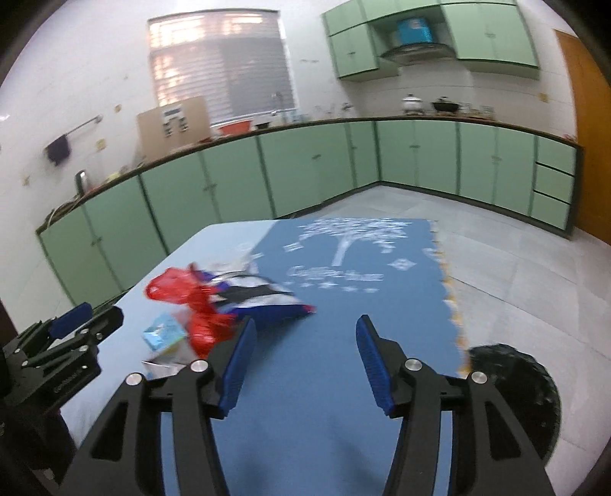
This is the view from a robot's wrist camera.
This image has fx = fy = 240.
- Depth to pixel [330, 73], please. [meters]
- 2.19m
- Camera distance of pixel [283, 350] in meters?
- 0.23m
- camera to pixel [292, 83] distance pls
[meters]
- 2.01m
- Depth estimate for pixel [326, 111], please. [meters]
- 2.35m
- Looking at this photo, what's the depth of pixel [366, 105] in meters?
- 2.63m
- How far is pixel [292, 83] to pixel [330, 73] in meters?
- 0.62m
